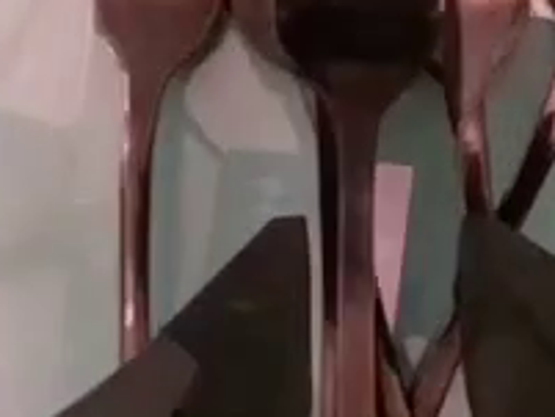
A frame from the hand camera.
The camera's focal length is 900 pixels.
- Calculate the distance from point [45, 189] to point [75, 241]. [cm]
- 1.2 centimetres
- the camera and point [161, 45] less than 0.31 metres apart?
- Yes
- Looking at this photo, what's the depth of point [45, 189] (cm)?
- 17.9 centimetres
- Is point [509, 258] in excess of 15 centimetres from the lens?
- No
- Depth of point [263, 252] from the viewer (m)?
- 0.090 metres
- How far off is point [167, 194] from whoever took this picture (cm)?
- 16.1 centimetres
